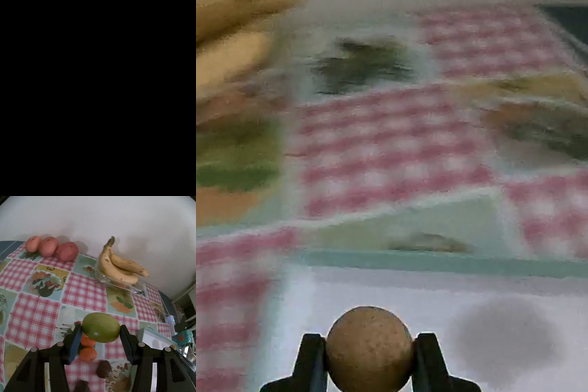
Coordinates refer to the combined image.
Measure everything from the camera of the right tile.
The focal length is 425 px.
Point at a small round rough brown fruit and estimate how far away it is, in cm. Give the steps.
Location: (368, 361)
Edges: (326, 356), (412, 351)
Apparent size = sqrt((412 - 326)**2 + (356 - 351)**2) = 86 px
Actual size ~ 2.3 cm
Depth = focal length * actual size / apparent size = 425 * 2.3 / 86 = 11.4 cm
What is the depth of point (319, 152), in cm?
28.8
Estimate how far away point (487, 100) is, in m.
0.307
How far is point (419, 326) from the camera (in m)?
0.215
